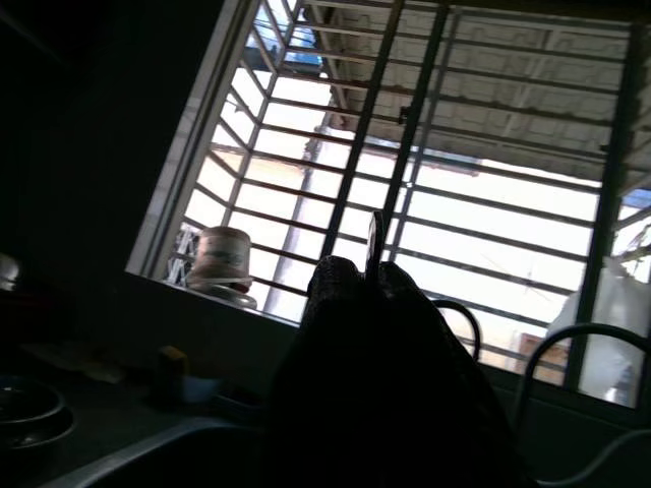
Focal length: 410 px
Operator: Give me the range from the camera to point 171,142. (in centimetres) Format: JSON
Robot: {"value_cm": 98.4}
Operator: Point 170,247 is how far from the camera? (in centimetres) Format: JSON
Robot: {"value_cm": 102.1}
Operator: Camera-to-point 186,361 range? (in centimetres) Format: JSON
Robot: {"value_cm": 78.2}
